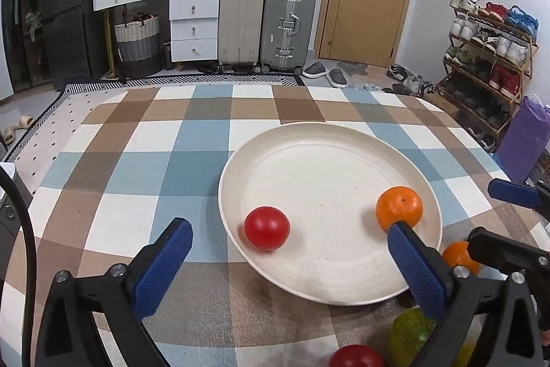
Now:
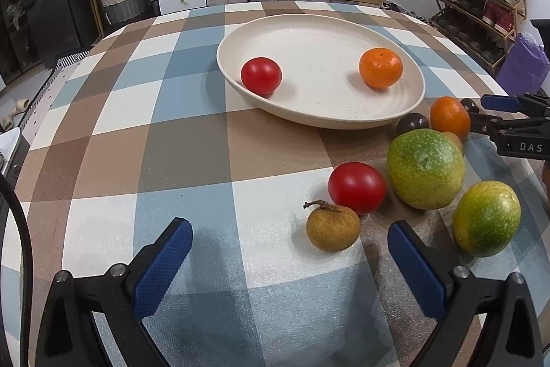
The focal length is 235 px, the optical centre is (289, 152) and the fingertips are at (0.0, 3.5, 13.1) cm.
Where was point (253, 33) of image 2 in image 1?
[261, 150]
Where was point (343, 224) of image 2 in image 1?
out of view
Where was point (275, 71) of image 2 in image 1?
[282, 226]
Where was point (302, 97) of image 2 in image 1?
[311, 250]
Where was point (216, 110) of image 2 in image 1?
[217, 258]
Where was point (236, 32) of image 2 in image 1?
[242, 150]
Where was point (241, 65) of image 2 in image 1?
[245, 212]
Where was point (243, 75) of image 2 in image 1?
[247, 227]
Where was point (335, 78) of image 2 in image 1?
[348, 218]
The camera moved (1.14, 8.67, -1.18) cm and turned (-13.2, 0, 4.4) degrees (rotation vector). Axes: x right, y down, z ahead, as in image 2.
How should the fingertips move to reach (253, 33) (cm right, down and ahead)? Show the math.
Match in image 1: (261, 150)
Lens distortion: too large to triangulate
Estimated depth ≈ 26.2 cm
Right of the camera ≈ -4.4 cm
Down from the camera ≈ -14.7 cm
From the fingertips = (right, down, depth) − fingertips = (-4.4, -14.7, 26.2) − (0.0, 3.5, 13.1) = (-4.4, -18.2, 13.1) cm
Between the fingers? no
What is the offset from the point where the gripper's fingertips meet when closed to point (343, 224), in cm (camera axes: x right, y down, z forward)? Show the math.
Match in image 1: out of view, so can't triangulate
Estimated depth ≈ 11.5 cm
Right of the camera ≈ 2.8 cm
Down from the camera ≈ 3.7 cm
From the fingertips = (right, down, depth) − fingertips = (2.8, 3.7, 11.5) − (0.0, 3.5, 13.1) = (2.8, 0.2, -1.6) cm
Between the fingers? maybe
